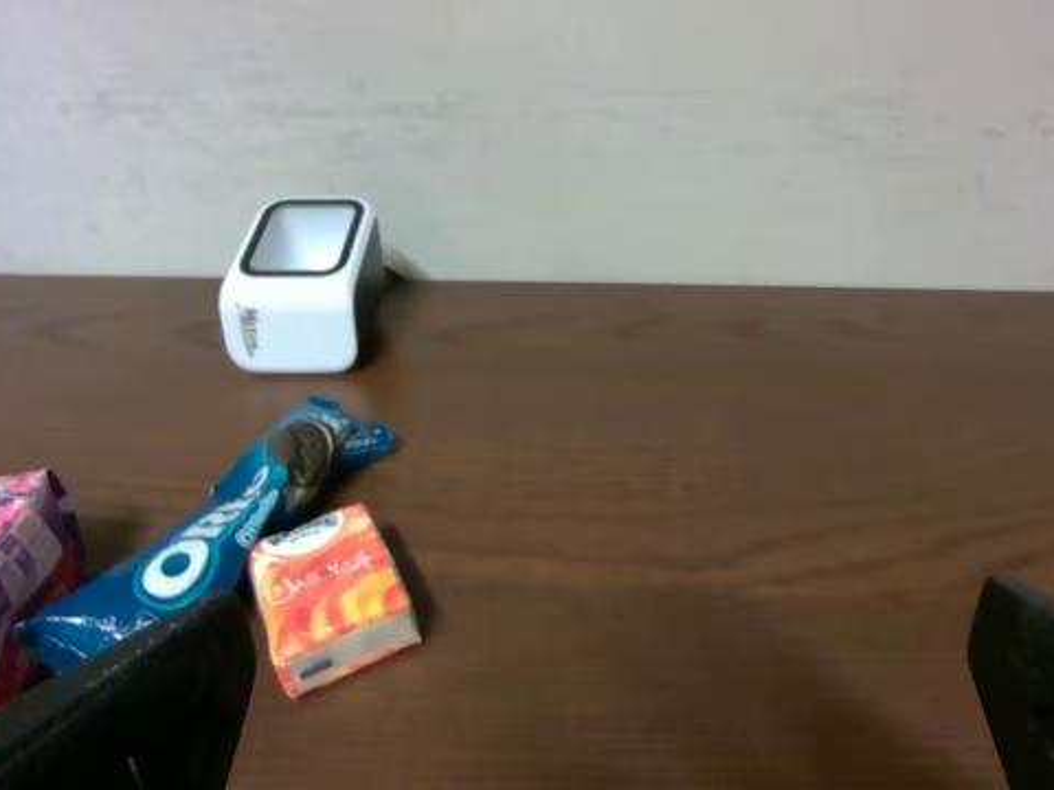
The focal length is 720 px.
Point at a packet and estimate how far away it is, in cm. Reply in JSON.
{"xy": [315, 446], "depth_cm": 35.5}
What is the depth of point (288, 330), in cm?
45.8
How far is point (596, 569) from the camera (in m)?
0.327
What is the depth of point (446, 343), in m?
0.519
